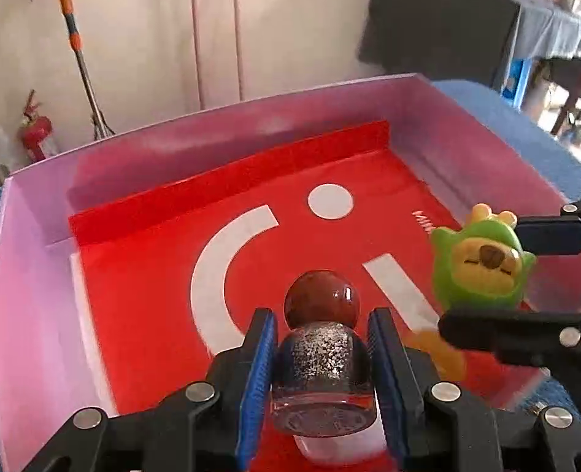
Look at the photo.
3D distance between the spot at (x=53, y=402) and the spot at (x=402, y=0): 154.3 centimetres
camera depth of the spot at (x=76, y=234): 22.2 centimetres
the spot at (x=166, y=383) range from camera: 18.5 centimetres
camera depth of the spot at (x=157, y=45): 112.6 centimetres
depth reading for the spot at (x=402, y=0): 120.5 centimetres
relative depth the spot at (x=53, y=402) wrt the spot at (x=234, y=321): -6.1 centimetres
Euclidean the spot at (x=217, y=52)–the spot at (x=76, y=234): 122.7 centimetres
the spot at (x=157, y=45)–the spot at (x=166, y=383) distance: 125.2 centimetres
